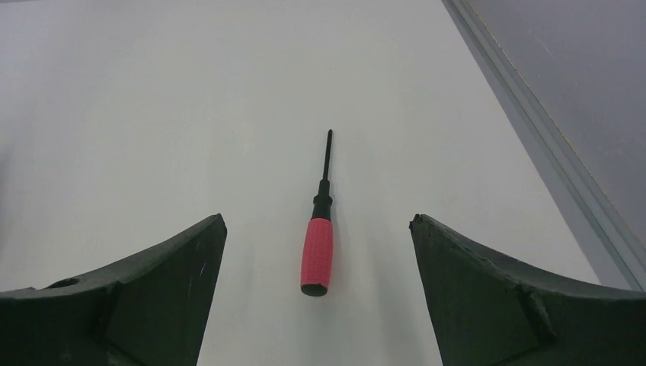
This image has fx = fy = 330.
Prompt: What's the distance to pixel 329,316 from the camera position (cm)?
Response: 22.7 cm

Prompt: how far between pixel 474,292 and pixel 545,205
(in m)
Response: 0.226 m

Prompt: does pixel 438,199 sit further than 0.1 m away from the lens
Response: yes

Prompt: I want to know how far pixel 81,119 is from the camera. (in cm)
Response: 35.2 cm

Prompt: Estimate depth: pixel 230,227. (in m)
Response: 0.269 m

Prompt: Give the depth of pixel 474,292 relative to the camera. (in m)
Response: 0.090 m

